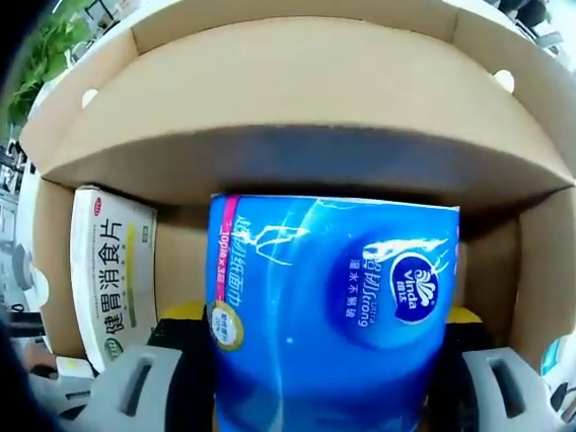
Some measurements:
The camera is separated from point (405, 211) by 5.9 centimeters.
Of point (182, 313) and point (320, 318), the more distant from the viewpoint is point (182, 313).
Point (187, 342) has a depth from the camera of 6.9 centimeters.
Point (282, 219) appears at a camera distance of 6.6 centimeters.
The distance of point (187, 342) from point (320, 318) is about 5.6 centimeters.
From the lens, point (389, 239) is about 5.9 centimeters away.
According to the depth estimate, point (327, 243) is 6.3 centimeters from the camera.
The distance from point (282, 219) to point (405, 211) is 3.8 centimeters.
